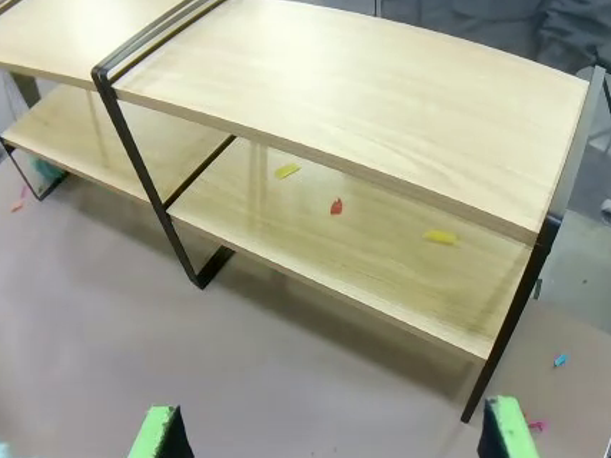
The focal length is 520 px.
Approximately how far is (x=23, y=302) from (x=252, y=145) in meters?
0.40

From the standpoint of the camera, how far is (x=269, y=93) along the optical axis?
15.45 inches

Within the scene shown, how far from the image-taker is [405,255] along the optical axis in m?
0.50

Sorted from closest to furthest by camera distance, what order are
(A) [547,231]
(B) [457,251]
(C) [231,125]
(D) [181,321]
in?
(A) [547,231] → (C) [231,125] → (B) [457,251] → (D) [181,321]

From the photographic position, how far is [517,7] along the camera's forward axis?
2.136 feet

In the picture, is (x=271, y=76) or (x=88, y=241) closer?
(x=271, y=76)

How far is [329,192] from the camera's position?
56.1 cm

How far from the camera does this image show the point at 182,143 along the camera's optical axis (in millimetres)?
626

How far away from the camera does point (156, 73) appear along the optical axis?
434 mm

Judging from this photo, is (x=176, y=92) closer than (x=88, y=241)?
Yes

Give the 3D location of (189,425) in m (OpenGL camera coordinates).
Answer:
(-0.129, -0.215, -0.538)

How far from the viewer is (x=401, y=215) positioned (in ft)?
1.74

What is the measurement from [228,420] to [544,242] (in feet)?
1.30

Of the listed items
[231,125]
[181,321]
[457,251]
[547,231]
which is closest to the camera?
[547,231]

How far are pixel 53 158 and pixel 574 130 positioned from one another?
0.61 metres

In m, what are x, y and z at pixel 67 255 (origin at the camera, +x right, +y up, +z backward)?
(-0.347, -0.032, -0.710)

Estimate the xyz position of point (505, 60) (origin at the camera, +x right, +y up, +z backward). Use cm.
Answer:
(16.6, 14.4, -40.3)

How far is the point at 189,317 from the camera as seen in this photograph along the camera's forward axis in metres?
0.63

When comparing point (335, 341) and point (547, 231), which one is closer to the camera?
point (547, 231)

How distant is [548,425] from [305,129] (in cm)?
41.1

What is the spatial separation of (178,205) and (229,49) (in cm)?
19.8

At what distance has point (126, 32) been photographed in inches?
19.64

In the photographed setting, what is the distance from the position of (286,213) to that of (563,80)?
0.991 feet
